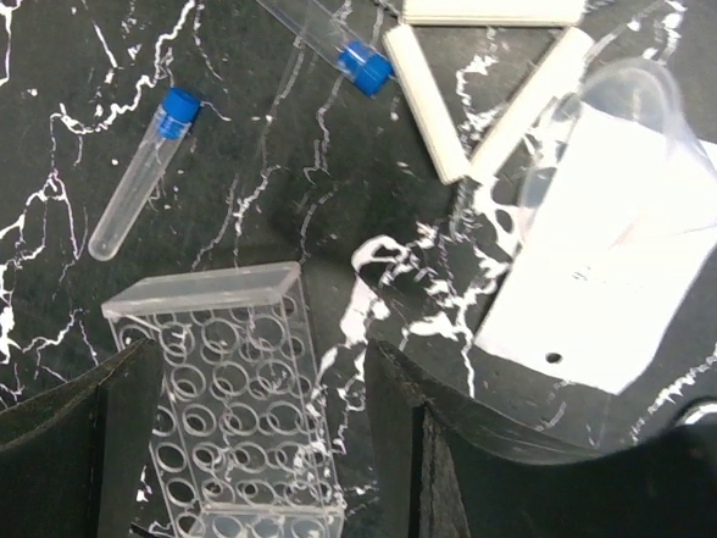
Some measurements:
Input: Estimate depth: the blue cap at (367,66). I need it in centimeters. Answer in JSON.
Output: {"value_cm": 17.9}
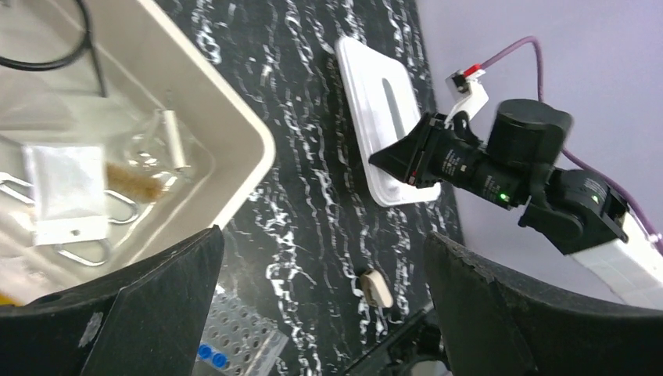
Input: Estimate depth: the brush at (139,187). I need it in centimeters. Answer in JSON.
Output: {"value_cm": 37.1}
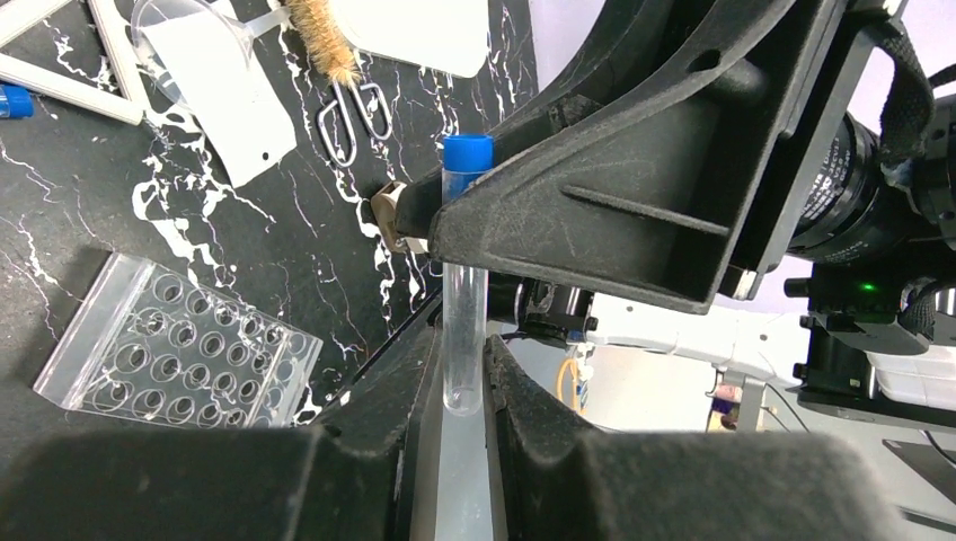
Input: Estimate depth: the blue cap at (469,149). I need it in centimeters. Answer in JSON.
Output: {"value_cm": 11.8}
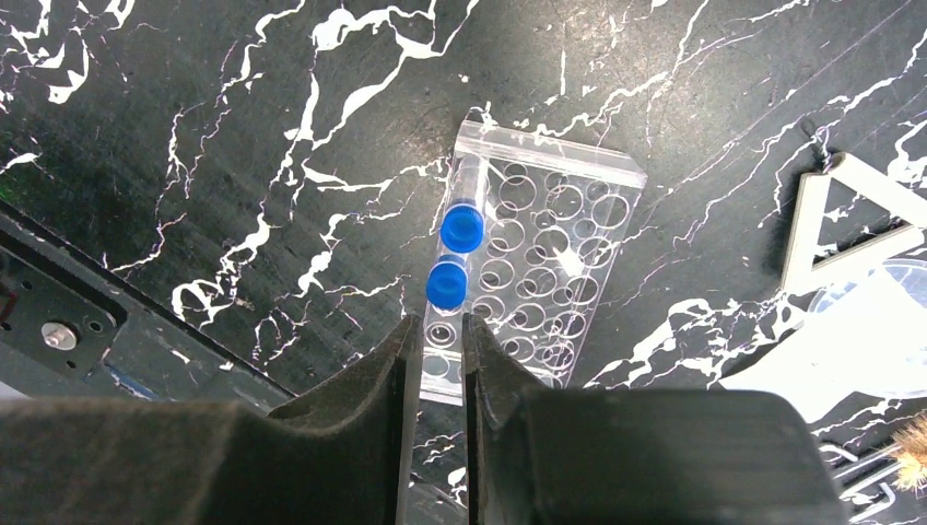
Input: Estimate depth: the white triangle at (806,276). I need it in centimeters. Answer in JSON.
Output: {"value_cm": 22.1}
